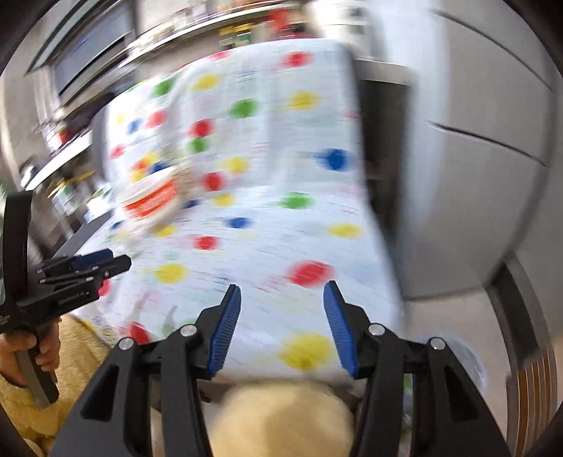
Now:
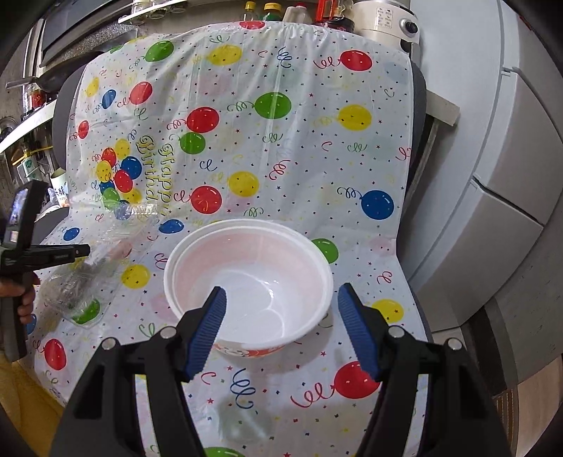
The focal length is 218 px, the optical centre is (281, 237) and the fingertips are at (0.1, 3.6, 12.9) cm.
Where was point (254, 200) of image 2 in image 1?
[246, 174]
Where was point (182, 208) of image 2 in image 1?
[199, 191]
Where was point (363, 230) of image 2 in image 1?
[330, 181]
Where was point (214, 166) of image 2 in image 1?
[215, 157]
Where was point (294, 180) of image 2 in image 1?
[271, 155]
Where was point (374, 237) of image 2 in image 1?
[341, 185]
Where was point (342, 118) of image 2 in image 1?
[297, 104]
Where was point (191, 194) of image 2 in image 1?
[204, 180]
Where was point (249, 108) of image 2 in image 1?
[232, 113]
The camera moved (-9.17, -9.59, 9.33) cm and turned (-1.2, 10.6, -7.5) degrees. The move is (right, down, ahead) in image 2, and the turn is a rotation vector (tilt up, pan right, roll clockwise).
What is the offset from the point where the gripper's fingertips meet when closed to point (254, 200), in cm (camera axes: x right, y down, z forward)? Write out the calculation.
In image 1: (246, 174)
Lens distortion: small
Without the rotation = (246, 174) rotated by (1.2, -10.6, 7.5) degrees = (212, 159)
Shift in x = 212 - 254 = -42 px
Pixels from centre = 212 - 281 = -69 px
Depth = (focal length × move right - pixels from centre × move ahead) / shift = (218 × (-9.17) - (-69) × 9.33) / (-42) = (-1999.06 - (-643.77)) / (-42) = -1355.29 / (-42) = 32.3 cm
Right of the camera = (x - centre x) × depth / focal length = (254 - 281) × 32.3 / 218 = -4.0 cm
Down from the camera = (y - centre y) × depth / focal length = (200 - 237) × 32.3 / 218 = -5.5 cm
From the fingertips = (right, down, depth) - fingertips = (-4.0, -5.5, 32.3) - (0.1, 3.6, 12.9) = (-4.1, -9.1, 19.4) cm
Would closing now pinch that exact spot? no
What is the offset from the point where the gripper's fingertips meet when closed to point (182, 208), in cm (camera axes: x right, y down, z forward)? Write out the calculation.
In image 1: (199, 191)
Lens distortion: too large to triangulate
Depth ≈ 32.5 cm
Right of the camera ≈ -16.0 cm
Down from the camera ≈ -4.6 cm
From the fingertips = (right, down, depth) - fingertips = (-16.0, -4.6, 32.5) - (0.1, 3.6, 12.9) = (-16.1, -8.2, 19.6) cm
Would closing now pinch that exact spot? no
